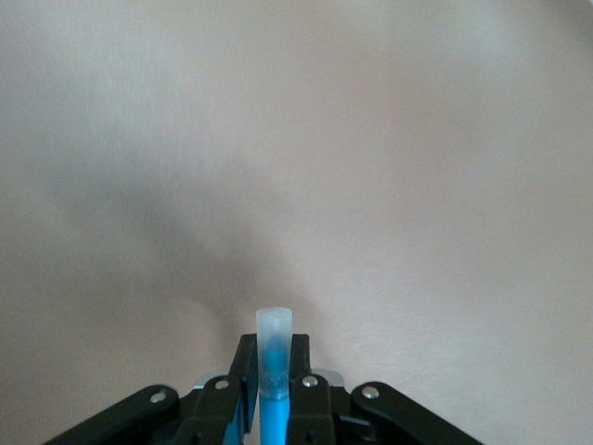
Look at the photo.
[request] distance camera the blue marker at (273, 370)
[reply] 14.7 centimeters
[request] Say the depth of point (539, 331).
[reply] 22.4 centimeters
[request] Is the distance from the camera to point (41, 120) smaller than the distance from the camera to point (282, 428)? Return a boolean.
[reply] false
